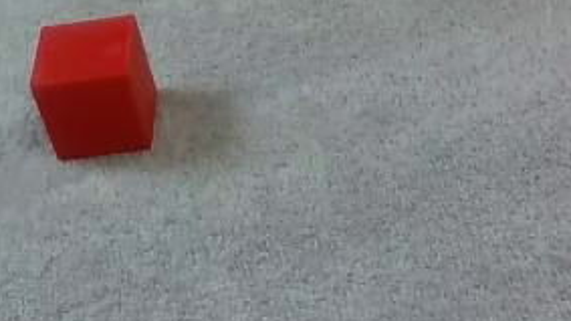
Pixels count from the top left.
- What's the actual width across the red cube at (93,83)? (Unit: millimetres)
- 50mm.
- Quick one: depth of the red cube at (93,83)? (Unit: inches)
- 18.0in.
